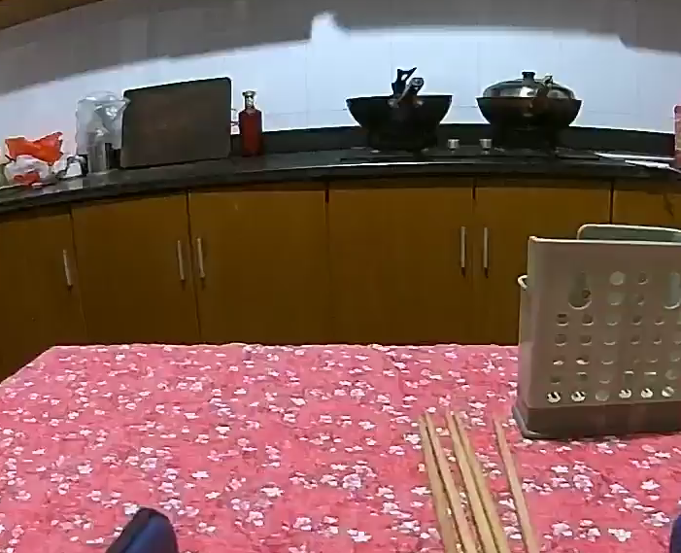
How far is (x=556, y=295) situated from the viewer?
367 millimetres

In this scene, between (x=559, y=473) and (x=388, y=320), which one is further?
(x=388, y=320)

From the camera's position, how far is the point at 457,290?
156.2cm

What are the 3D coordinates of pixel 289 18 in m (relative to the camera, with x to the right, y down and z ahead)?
(-0.200, -0.912, 1.980)

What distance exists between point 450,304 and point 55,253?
1150 mm

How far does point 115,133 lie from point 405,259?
122.6 cm

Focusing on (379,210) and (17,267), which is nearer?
(379,210)

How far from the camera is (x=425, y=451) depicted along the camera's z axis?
0.380m

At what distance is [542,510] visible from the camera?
1.015 ft

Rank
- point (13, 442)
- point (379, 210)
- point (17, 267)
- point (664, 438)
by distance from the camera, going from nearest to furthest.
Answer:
point (664, 438)
point (13, 442)
point (379, 210)
point (17, 267)

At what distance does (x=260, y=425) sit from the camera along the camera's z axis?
1.445 feet

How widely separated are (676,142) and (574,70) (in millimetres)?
451

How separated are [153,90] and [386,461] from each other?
1960 mm

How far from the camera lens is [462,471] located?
0.349m

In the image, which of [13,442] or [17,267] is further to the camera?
[17,267]

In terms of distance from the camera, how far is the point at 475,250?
1.532 metres

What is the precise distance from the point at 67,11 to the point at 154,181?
43.31 inches

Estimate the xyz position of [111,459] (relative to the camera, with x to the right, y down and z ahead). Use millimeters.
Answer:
(-168, 125, 393)

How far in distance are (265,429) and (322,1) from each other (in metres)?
1.870

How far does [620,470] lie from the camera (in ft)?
1.106

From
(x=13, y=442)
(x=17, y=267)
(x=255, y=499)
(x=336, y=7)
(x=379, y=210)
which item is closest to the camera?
(x=255, y=499)

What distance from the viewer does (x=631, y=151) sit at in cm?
194.5

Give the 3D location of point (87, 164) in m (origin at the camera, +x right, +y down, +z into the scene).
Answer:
(-0.940, -0.428, 2.055)
